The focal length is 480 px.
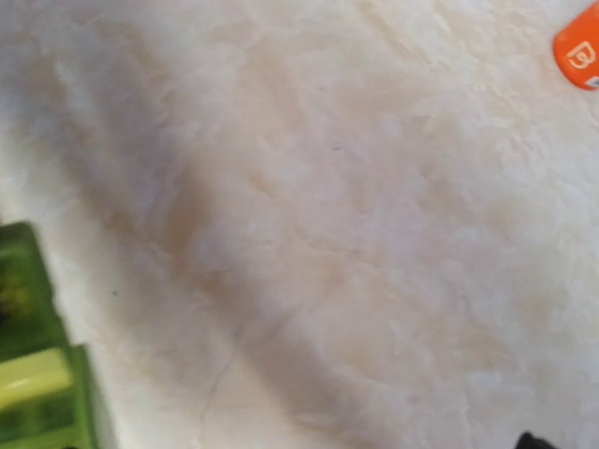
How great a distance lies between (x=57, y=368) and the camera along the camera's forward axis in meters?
0.116

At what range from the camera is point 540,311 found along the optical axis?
264 millimetres

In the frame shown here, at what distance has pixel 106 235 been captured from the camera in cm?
22.4

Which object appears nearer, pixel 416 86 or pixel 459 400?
pixel 459 400

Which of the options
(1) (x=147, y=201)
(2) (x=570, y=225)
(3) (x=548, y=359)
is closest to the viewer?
(1) (x=147, y=201)

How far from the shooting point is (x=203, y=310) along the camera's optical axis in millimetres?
226

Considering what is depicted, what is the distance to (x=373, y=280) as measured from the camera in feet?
0.810

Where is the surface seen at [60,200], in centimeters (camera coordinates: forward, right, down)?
(22.3, -11.7, -1.2)

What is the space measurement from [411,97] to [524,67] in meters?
0.100

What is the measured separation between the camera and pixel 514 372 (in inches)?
9.93

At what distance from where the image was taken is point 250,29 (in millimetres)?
266

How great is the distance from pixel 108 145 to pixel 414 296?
17.9 cm

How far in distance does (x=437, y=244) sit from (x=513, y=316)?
0.208 feet

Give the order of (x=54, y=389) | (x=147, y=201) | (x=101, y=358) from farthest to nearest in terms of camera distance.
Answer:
(x=147, y=201)
(x=101, y=358)
(x=54, y=389)

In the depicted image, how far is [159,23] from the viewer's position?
0.255 meters

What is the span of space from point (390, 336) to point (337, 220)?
0.067 m

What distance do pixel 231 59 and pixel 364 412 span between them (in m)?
0.203

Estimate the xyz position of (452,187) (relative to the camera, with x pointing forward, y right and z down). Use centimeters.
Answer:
(27.0, 9.2, -2.2)

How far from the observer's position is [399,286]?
9.81 inches

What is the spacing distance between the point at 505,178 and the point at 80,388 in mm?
258

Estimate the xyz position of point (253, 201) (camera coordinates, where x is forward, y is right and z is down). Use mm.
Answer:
(243, -21, -12)

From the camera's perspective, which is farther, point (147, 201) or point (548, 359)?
point (548, 359)
